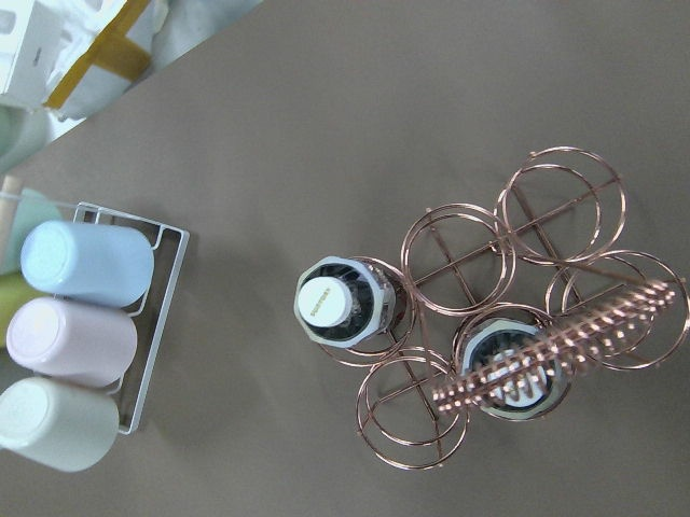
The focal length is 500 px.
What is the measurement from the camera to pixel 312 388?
500 millimetres

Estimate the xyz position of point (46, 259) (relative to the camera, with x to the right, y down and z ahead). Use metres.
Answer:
(-0.235, -0.002, 0.394)

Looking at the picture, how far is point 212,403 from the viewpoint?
20.37 inches

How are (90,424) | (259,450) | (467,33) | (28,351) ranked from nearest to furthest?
(28,351) → (90,424) → (467,33) → (259,450)

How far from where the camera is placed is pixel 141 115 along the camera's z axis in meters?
0.528

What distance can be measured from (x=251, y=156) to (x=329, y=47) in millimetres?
132

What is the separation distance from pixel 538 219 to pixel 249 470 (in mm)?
377

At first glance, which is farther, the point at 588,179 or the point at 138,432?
the point at 138,432

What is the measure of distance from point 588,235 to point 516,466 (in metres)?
0.225

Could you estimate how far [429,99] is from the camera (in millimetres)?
479

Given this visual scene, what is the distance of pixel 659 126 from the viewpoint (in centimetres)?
44.6

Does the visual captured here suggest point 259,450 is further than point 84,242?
Yes

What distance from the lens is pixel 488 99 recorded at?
470 mm

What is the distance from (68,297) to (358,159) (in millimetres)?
286

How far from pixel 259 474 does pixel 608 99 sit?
49.1 centimetres

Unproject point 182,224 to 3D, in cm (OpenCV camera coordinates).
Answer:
(-16.9, -3.8, 52.2)

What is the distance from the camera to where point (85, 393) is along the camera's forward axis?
1.440 feet

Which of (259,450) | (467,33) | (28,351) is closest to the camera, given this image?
(28,351)

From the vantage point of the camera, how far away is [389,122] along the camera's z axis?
485 mm

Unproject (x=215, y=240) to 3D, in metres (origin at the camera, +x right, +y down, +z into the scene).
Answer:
(-0.134, -0.021, 0.516)

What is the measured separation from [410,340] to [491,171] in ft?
0.584

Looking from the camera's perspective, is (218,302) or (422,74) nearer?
(422,74)

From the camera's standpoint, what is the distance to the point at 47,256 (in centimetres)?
39.4
